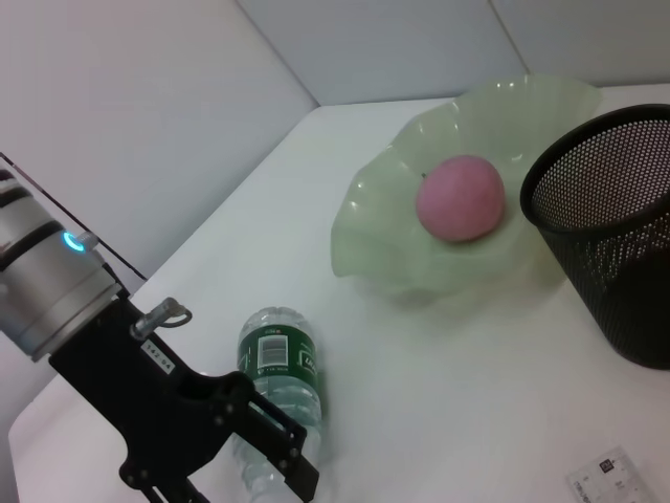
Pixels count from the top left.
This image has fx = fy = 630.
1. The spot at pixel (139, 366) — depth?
Roughly 12.6 in
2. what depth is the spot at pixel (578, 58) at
Roughly 20.7 in
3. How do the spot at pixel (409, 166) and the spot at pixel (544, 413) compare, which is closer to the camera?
The spot at pixel (544, 413)
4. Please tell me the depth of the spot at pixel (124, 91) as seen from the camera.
Roughly 32.4 in
